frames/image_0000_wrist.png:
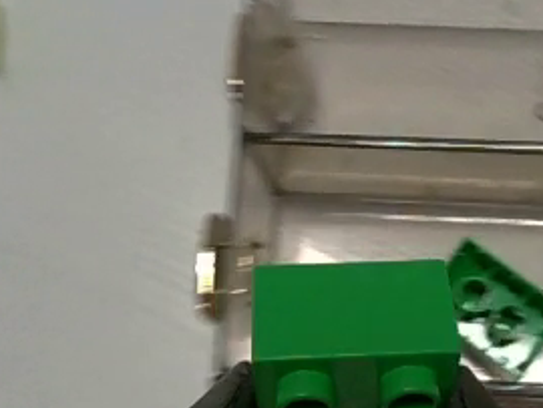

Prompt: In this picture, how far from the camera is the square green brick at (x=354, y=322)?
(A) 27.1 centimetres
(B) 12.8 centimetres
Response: B

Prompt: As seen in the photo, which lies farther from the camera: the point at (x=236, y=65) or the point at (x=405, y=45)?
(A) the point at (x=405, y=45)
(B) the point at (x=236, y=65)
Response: A

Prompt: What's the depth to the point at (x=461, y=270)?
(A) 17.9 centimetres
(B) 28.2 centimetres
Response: B

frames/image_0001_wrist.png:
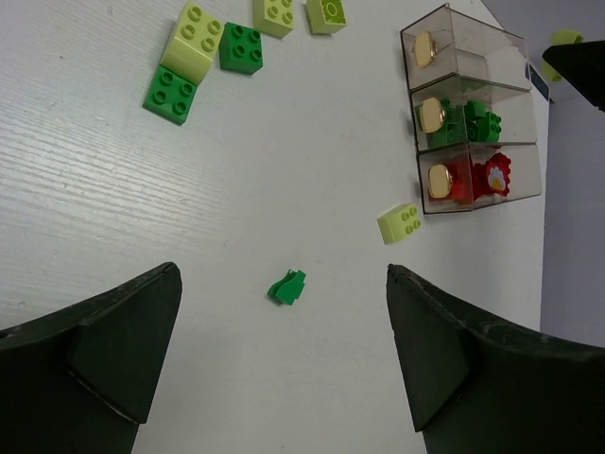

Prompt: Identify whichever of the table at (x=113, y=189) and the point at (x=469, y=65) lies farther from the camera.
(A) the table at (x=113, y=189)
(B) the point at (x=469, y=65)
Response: B

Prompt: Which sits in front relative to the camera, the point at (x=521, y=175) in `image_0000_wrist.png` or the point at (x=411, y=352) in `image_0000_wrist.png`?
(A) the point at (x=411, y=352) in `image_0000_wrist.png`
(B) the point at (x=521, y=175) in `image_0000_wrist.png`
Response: A

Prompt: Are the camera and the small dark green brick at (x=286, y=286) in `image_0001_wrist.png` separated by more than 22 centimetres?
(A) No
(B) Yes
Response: B

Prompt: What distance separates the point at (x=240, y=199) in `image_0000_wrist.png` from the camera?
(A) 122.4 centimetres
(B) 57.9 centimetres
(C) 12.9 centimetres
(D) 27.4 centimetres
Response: D

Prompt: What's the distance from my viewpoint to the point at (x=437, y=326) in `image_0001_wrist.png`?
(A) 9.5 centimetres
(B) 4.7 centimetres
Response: A

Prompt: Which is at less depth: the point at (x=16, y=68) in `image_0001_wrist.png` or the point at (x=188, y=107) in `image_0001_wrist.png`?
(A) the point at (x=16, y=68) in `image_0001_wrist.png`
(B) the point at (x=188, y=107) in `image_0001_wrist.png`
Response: A

